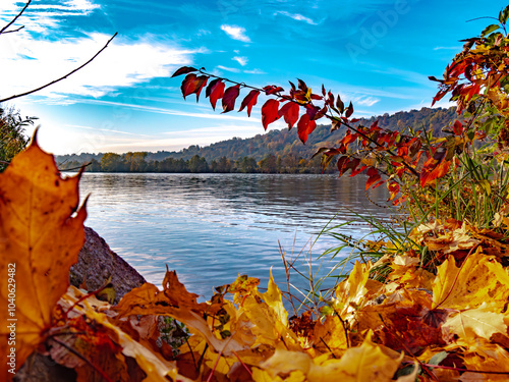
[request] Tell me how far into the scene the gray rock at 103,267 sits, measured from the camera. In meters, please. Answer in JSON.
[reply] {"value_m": 1.124}
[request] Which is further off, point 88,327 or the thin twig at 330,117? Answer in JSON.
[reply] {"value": "thin twig at 330,117"}
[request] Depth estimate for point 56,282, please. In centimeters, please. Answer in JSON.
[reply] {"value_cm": 68.8}
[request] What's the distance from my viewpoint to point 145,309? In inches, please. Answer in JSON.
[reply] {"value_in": 28.5}
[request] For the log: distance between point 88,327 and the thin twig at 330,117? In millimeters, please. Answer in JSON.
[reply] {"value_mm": 722}
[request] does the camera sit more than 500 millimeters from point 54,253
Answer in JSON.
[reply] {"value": true}
